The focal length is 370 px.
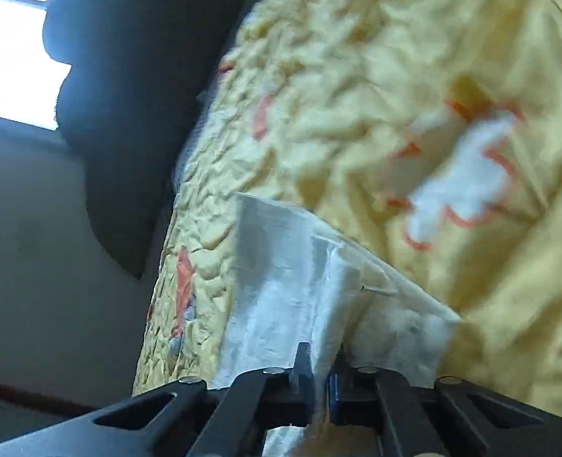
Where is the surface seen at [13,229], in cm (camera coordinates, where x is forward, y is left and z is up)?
(128.4, 110.9, 2.2)

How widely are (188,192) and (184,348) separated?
0.359 m

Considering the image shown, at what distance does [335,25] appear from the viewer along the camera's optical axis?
263 mm

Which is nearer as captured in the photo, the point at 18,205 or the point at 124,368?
the point at 18,205

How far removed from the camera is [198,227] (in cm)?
51.2

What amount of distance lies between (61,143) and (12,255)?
0.507 meters

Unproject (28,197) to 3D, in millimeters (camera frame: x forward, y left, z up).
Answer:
(1280, 1023, 147)

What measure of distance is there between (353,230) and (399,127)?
55 mm

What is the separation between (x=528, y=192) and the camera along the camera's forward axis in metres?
0.106

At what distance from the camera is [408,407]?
69 millimetres

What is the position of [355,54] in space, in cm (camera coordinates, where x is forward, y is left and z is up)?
(23.0, -4.7, 11.6)

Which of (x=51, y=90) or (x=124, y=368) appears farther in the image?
(x=124, y=368)

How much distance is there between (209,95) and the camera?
1.200 meters

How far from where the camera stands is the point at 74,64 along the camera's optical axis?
118.8 cm

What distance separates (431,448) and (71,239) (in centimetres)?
159.4

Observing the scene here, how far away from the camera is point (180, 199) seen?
2.421ft

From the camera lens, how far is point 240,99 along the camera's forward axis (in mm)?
493

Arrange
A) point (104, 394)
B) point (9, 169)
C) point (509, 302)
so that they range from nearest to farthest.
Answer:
point (509, 302) < point (9, 169) < point (104, 394)

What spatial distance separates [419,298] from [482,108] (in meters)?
0.081

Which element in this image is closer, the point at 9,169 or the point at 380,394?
the point at 380,394

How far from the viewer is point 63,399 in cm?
149.2

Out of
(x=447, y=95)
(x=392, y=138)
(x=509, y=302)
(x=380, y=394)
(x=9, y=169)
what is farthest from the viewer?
(x=9, y=169)

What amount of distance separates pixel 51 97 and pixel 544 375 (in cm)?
165.0
